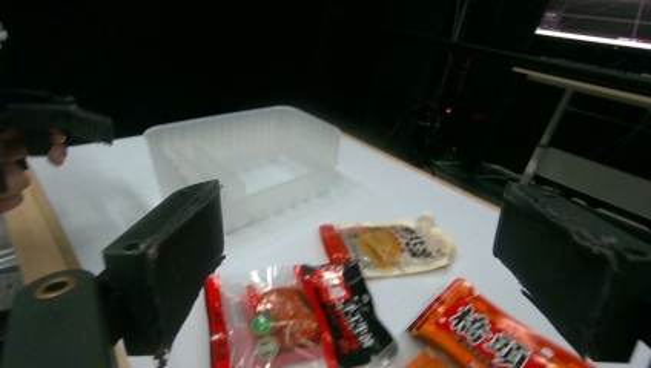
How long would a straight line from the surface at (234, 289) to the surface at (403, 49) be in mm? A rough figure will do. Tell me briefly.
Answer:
It's about 1522 millimeters.
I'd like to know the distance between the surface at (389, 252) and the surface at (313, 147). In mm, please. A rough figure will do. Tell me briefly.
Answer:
I'd say 215 millimeters.
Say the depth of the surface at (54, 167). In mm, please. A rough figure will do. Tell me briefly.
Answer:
Estimated at 475 millimeters.
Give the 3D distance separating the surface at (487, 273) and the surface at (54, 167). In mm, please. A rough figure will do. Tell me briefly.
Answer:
They're about 601 millimeters apart.
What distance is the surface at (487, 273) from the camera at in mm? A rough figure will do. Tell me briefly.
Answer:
396 millimeters.
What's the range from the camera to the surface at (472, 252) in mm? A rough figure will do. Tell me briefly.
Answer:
Close to 426 millimeters.
